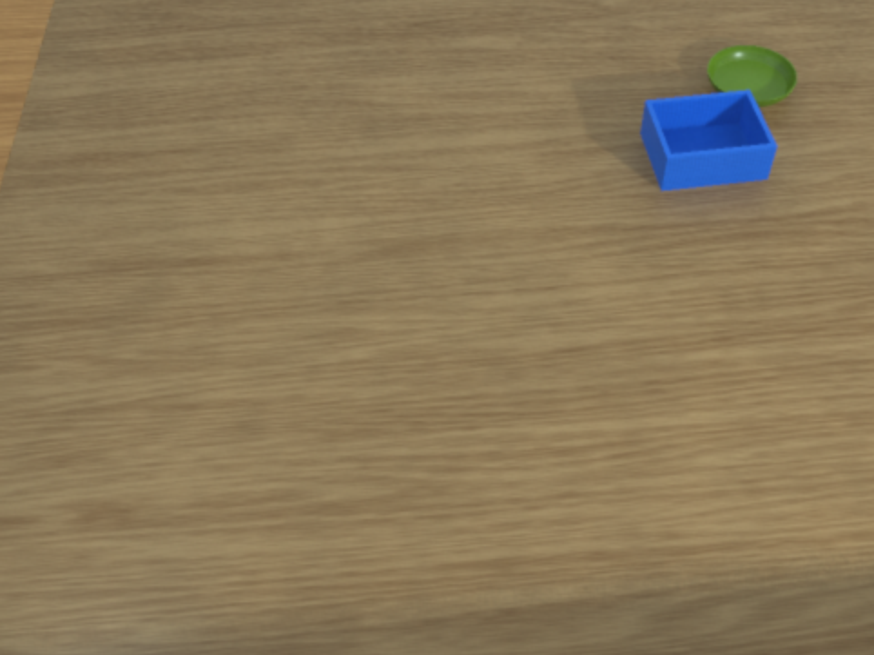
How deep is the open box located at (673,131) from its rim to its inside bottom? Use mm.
Roughly 31 mm.

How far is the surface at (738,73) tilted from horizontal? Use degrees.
Roughly 0 degrees.

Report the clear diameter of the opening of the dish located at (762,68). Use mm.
Roughly 74 mm.

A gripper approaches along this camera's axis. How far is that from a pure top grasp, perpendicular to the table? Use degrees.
Roughly 38 degrees.

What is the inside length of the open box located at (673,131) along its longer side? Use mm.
Roughly 80 mm.

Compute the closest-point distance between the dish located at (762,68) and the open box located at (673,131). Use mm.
Roughly 12 mm.

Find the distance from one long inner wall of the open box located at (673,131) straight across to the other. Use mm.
Roughly 61 mm.

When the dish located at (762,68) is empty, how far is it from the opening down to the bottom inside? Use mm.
Roughly 11 mm.

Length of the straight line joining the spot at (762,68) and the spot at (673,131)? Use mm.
Roughly 122 mm.

